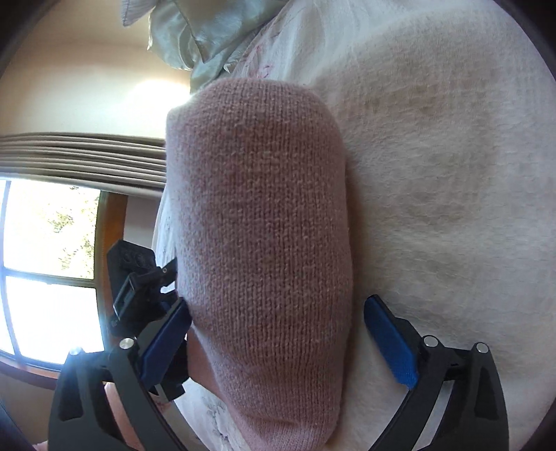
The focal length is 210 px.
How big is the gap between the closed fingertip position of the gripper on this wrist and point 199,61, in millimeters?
646

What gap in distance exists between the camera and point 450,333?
0.198 ft

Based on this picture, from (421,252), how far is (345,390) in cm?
8.9

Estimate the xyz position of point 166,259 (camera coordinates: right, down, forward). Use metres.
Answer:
(-0.272, 0.057, 0.468)

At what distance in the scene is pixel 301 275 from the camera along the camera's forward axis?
0.08 meters

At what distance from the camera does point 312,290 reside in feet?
0.28

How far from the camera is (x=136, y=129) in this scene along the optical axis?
98.5 cm

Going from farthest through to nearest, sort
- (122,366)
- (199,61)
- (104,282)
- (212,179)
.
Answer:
(104,282) → (199,61) → (212,179) → (122,366)

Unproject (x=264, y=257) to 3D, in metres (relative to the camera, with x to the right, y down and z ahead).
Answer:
(-0.005, 0.008, 0.083)

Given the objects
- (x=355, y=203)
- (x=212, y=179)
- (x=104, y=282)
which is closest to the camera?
(x=212, y=179)

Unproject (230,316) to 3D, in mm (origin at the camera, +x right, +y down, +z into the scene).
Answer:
(-20, 34, 85)

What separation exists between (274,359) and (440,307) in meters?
0.08

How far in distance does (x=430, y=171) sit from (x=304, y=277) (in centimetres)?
7.2

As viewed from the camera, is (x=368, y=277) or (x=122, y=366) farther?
(x=368, y=277)

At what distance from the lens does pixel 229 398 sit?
0.311 feet

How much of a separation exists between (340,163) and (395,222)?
39 millimetres

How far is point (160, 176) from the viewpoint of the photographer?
106.7cm

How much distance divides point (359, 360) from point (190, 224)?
11.0 cm

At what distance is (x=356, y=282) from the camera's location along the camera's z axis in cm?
10.5

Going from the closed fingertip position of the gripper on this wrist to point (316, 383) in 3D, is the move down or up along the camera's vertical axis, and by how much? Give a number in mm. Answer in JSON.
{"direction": "down", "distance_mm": 37}

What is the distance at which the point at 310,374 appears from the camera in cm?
8.7

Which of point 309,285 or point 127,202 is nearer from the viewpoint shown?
point 309,285

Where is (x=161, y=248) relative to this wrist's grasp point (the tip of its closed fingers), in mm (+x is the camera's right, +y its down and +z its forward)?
(-319, -2, 390)

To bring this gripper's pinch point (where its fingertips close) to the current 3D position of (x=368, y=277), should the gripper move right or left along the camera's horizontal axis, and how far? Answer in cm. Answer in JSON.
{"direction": "right", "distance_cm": 4.4}

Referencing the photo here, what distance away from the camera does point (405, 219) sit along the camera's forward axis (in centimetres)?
8.5

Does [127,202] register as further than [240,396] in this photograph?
Yes

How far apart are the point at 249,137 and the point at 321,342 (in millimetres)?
93
